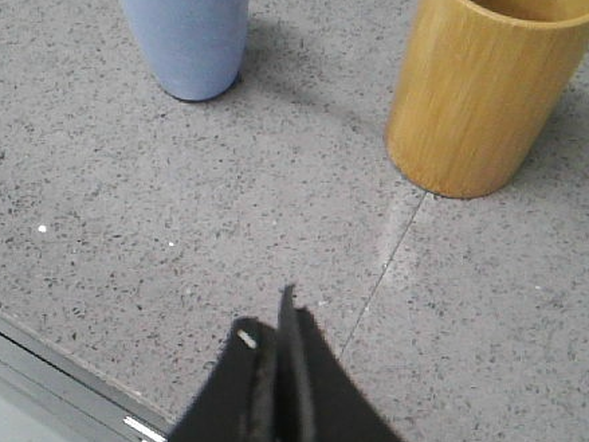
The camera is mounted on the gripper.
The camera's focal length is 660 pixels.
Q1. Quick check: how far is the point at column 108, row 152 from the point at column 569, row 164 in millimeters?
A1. Estimated: 273 millimeters.

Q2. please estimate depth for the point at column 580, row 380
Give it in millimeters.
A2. Estimated at 332 millimeters.

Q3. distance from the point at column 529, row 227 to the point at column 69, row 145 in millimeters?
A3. roughly 271 millimeters

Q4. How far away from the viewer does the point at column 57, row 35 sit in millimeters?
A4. Its depth is about 441 millimeters.

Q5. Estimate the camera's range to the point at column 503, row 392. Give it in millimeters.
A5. I'd say 328 millimeters.

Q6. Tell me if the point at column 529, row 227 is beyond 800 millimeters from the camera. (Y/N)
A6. N.

